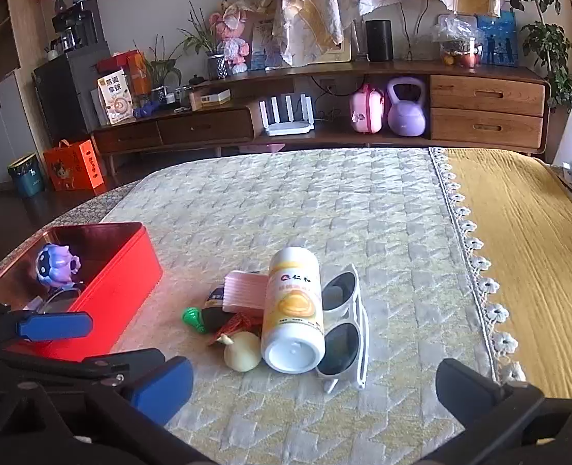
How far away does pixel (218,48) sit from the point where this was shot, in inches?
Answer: Pixel (218,48) sits about 73.6 inches away.
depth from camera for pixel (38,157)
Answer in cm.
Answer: 249.0 centimeters, roughly.
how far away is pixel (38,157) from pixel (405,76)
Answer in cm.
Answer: Roughly 260.4 centimeters.
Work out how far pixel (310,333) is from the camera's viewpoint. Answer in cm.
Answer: That's 24.9 centimeters.
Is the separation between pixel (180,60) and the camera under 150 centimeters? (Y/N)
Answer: N
